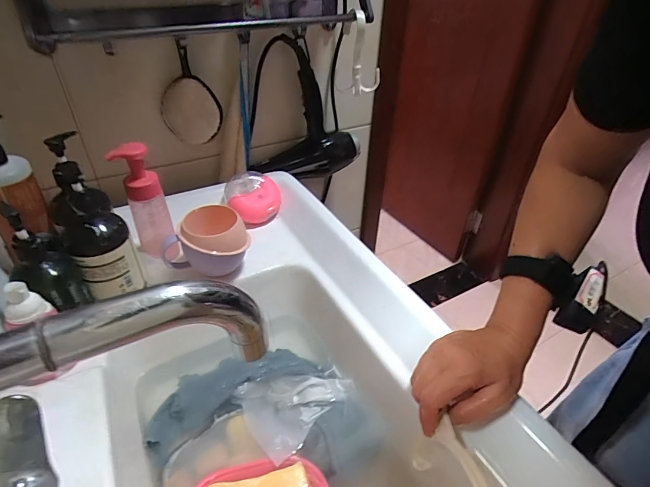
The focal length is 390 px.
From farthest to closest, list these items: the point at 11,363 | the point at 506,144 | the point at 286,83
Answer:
1. the point at 506,144
2. the point at 286,83
3. the point at 11,363

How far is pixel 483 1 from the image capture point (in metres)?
1.42

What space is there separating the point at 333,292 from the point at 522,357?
271mm

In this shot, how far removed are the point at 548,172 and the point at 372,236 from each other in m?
0.80

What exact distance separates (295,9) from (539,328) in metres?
0.69

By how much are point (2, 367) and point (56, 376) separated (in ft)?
1.14

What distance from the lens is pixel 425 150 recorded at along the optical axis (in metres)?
1.87

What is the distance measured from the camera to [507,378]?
0.37 metres

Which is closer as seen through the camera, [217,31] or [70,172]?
[70,172]

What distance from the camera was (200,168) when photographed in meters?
0.77

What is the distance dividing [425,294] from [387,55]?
1.07 meters

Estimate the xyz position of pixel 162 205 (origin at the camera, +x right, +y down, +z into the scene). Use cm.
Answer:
(-23.1, -5.5, 55.1)

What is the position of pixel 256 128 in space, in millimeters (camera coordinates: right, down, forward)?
(-137, -231, 777)

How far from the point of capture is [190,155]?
0.72 meters

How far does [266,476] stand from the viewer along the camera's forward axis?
439mm

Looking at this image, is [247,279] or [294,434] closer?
[294,434]

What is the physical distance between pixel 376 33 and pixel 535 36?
2.458 feet

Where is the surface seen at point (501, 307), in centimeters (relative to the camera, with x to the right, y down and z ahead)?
(19.1, 6.9, 41.7)

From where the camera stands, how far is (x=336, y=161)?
0.82 m

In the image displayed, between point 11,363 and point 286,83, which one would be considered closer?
point 11,363

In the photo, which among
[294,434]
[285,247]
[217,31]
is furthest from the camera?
[285,247]

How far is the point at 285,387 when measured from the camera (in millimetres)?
527

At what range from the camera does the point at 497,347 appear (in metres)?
0.38
